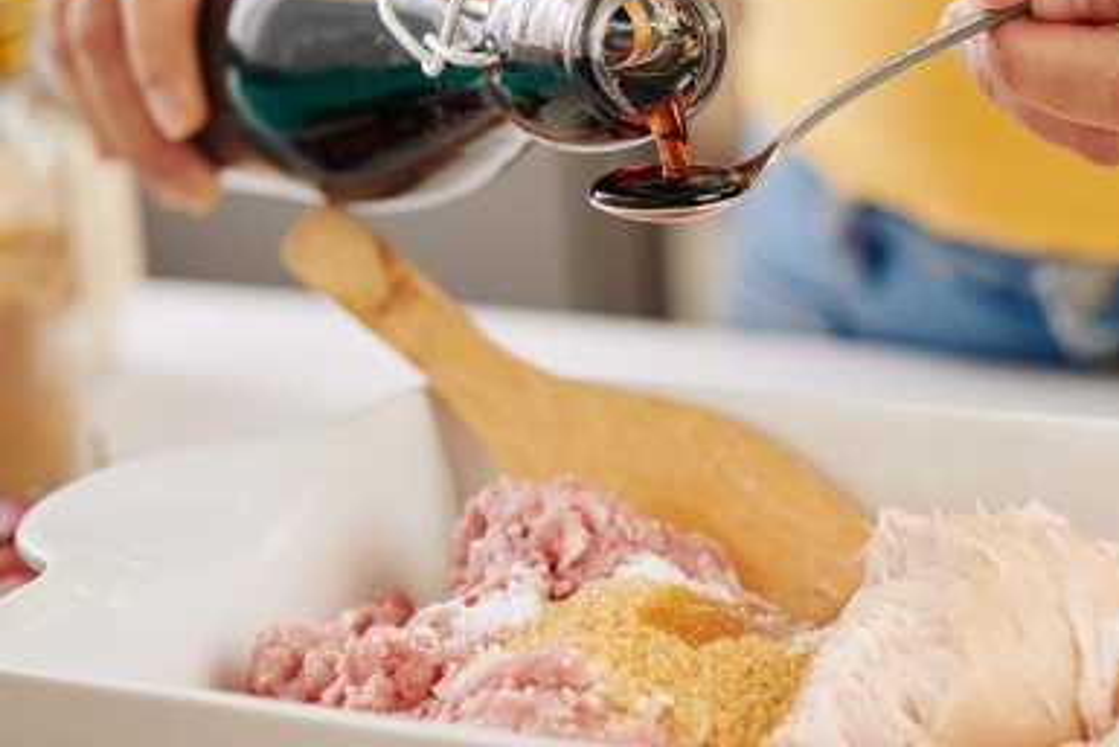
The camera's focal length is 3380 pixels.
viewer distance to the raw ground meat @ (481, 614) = 30.9 inches
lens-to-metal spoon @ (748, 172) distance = 30.0 inches
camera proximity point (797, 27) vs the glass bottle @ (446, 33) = The glass bottle @ (446, 33)
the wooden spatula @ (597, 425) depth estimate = 33.5 inches
